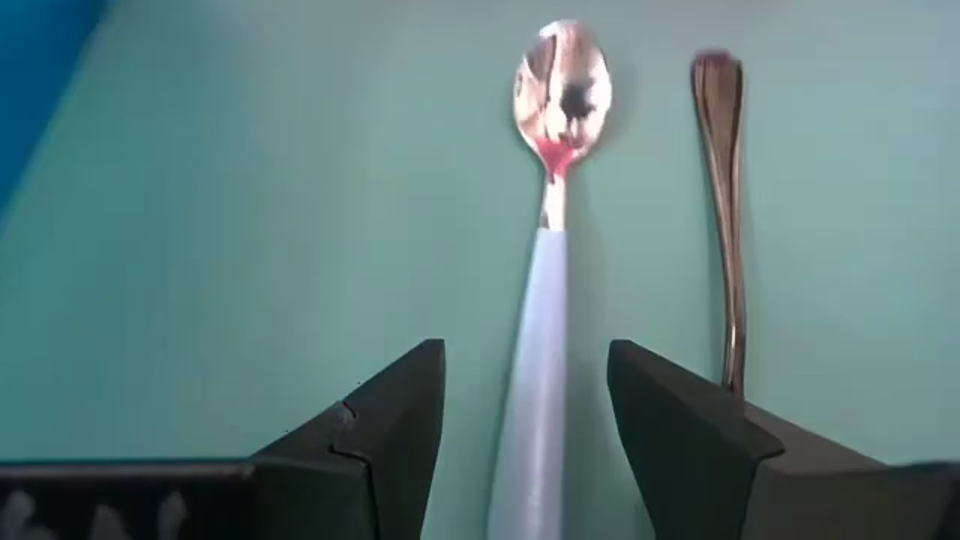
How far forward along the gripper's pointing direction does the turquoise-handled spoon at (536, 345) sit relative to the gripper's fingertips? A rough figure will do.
8 millimeters
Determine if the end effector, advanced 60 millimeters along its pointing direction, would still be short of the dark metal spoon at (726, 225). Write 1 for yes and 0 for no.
0
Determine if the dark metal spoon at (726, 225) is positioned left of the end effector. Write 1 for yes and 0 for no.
0
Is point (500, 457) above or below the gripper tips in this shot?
below
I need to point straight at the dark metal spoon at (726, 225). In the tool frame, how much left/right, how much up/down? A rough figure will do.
right 57 millimeters, up 22 millimeters
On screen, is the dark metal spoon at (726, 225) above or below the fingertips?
above
